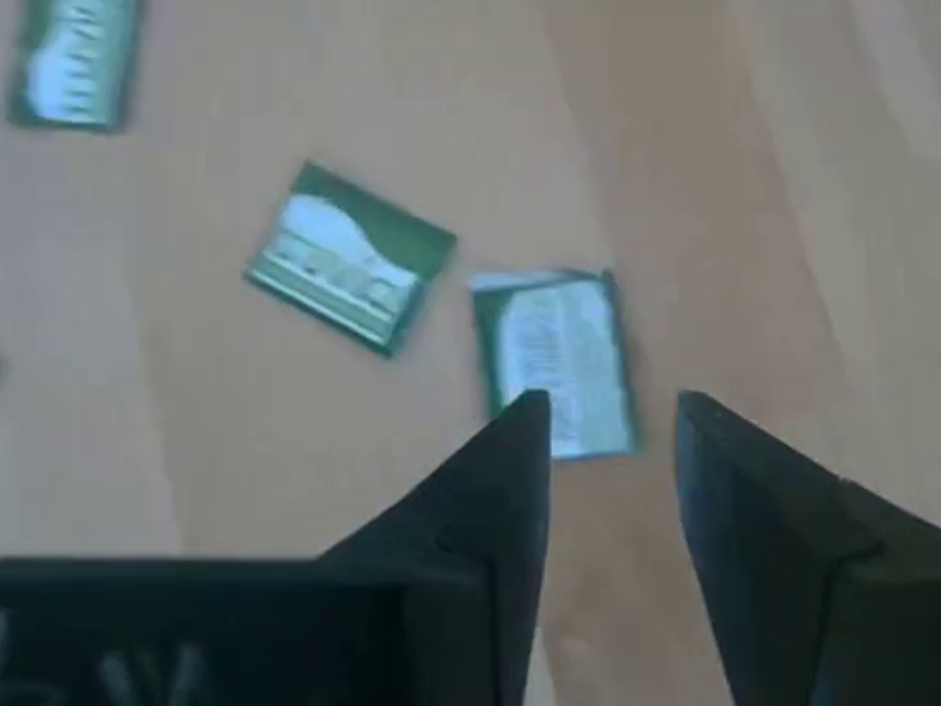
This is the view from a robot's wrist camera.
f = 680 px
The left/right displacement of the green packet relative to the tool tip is seven millimetres to the left.
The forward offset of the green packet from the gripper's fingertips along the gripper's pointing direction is seventy-three millimetres.
